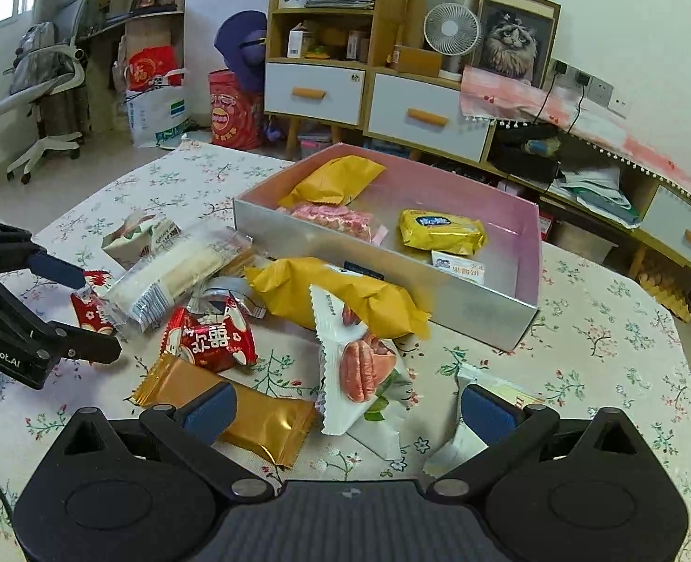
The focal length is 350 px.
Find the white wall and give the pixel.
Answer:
(630,45)

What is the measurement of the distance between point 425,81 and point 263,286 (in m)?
0.92

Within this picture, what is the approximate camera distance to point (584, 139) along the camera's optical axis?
2.427 feet

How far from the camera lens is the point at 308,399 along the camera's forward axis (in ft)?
0.63

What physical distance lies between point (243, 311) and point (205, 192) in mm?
244

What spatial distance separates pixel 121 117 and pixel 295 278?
78.24 inches

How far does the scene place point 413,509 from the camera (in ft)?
0.16

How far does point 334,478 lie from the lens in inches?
6.15

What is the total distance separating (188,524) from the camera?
0.132 ft

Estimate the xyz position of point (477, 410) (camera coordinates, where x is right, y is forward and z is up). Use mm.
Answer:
(47, 110, -46)

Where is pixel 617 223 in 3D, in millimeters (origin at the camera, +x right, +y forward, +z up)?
(810, 789, 188)

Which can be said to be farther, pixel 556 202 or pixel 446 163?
pixel 446 163

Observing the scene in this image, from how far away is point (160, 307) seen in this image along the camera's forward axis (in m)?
0.21

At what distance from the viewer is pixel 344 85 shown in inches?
37.80

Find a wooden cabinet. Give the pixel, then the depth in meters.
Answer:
(398, 101), 0.929 meters

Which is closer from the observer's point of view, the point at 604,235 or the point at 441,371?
the point at 441,371

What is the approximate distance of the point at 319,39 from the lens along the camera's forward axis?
1.02m

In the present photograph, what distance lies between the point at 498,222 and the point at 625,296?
0.19 meters
